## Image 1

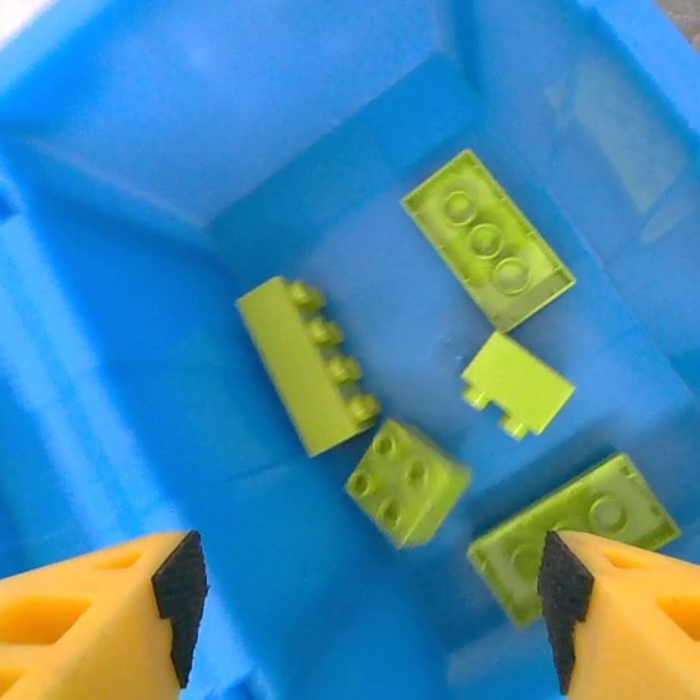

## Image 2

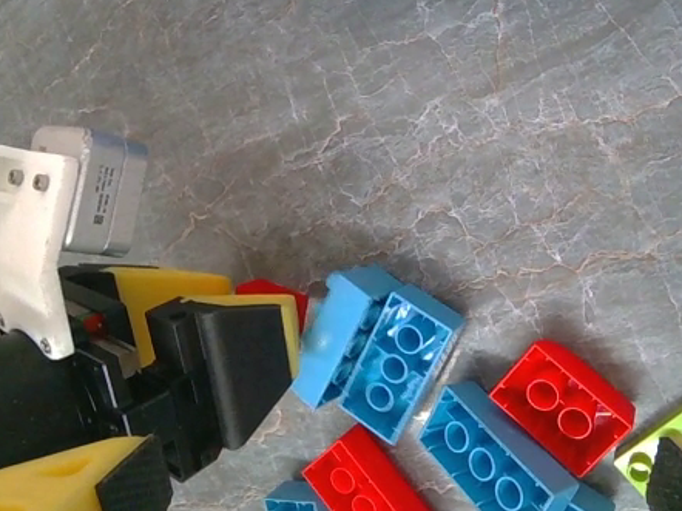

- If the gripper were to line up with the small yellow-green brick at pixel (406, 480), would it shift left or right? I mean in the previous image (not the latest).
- Right.
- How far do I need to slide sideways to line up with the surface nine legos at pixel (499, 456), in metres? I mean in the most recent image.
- Right by 0.037m.
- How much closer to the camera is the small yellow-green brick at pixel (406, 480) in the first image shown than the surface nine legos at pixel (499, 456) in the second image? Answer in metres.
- 0.035m.
